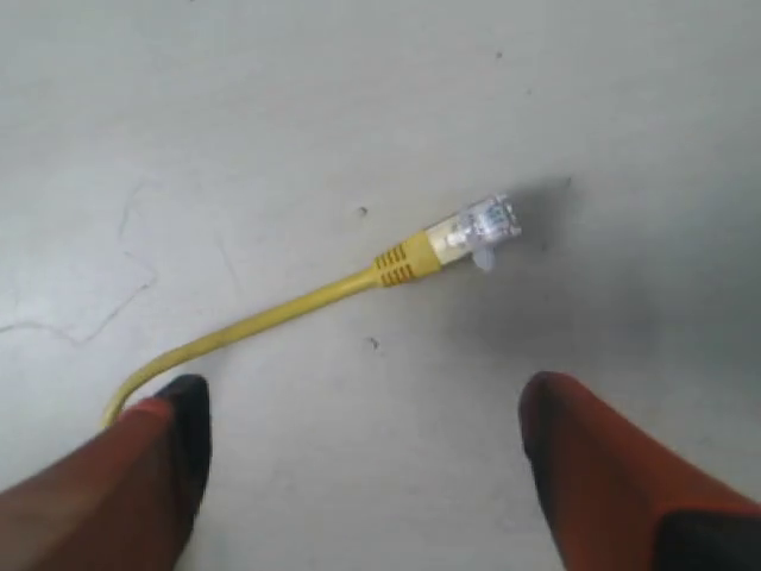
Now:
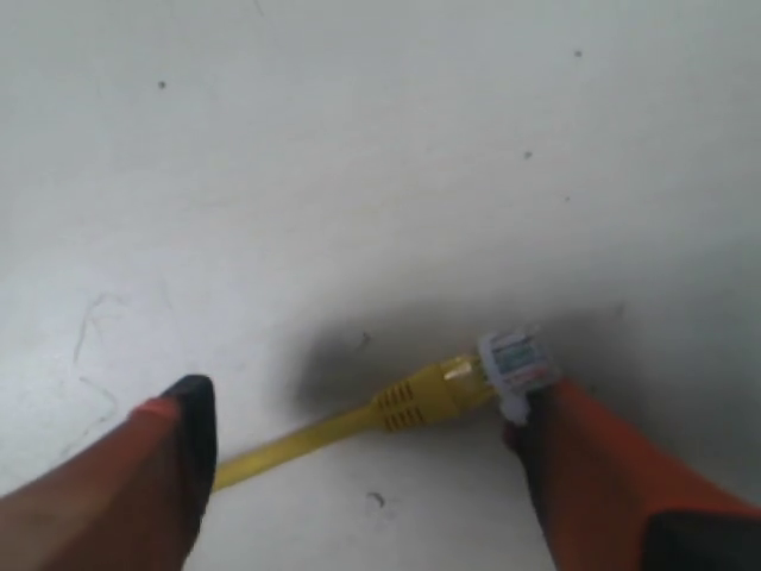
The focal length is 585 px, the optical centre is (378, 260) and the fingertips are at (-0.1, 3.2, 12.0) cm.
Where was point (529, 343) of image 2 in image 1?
[497, 208]
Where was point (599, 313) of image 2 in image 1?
[553, 183]
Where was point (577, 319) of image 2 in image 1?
[535, 188]
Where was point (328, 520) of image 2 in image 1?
[332, 361]
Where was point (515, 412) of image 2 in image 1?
[484, 261]
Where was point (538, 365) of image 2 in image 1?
[503, 225]
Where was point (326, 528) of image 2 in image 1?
[330, 368]
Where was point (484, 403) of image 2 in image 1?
[461, 258]
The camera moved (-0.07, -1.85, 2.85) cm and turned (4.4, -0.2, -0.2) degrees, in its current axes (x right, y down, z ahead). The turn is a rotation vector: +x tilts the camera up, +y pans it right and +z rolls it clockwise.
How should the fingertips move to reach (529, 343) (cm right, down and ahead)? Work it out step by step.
Same point in image 1: (497, 208)
Lens distortion: small
With the camera's turn undone = (497, 208) rotated by (-4.4, 0.2, 0.2) degrees = (499, 253)
Disparity in y = 253 − 343 = -90 px
Pixels from centre = 253 − 260 = -7 px
Depth = (focal length × move down − pixels from centre × move ahead) / disparity = (585 × (-1.85) − (-7) × 2.85) / (-90) = (-1082.25 − (-19.95)) / (-90) = -1062.3 / (-90) = 11.8 cm
Right of the camera = (x − centre x) × depth / focal length = (529 − 378) × 11.8 / 585 = 3.0 cm
Down from the camera = (y − centre y) × depth / focal length = (343 − 260) × 11.8 / 585 = 1.7 cm
From the fingertips = (right, down, depth) − fingertips = (3.0, 1.7, 11.8) − (-0.1, 3.2, 12.0) = (3.1, -1.5, -0.2) cm
Between the fingers? maybe
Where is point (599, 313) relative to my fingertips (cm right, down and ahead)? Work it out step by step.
Same point in image 1: (553, 183)
Lens distortion: small
With the camera's turn undone = (553, 183) rotated by (-4.4, 0.2, 0.2) degrees = (554, 229)
Disparity in y = 229 − 313 = -84 px
Pixels from centre = 229 − 260 = -31 px
Depth = (focal length × move down − pixels from centre × move ahead) / disparity = (585 × (-1.85) − (-31) × 2.85) / (-84) = (-1082.25 − (-88.35)) / (-84) = -993.9 / (-84) = 11.8 cm
Right of the camera = (x − centre x) × depth / focal length = (599 − 378) × 11.8 / 585 = 4.5 cm
Down from the camera = (y − centre y) × depth / focal length = (313 − 260) × 11.8 / 585 = 1.1 cm
From the fingertips = (right, down, depth) − fingertips = (4.5, 1.1, 11.8) − (-0.1, 3.2, 12.0) = (4.6, -2.1, -0.2) cm
Between the fingers? no
